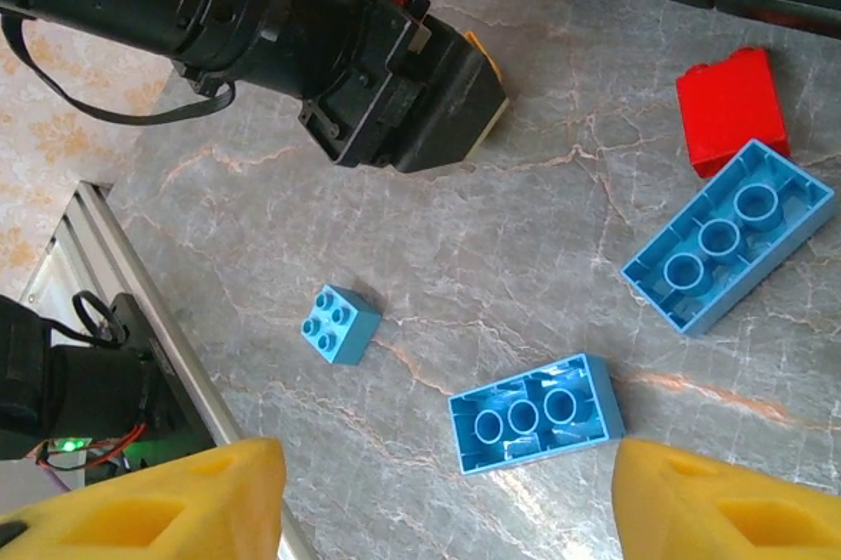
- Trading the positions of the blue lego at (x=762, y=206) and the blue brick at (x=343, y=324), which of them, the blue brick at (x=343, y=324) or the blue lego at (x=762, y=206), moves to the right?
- the blue brick
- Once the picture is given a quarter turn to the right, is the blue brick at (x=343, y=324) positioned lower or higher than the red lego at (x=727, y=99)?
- higher
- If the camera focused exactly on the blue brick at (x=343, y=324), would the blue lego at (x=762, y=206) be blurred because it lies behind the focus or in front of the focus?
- in front of the focus
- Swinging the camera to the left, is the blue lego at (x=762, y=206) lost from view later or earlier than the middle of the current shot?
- earlier
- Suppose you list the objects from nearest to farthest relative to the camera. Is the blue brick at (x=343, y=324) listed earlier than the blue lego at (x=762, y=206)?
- no
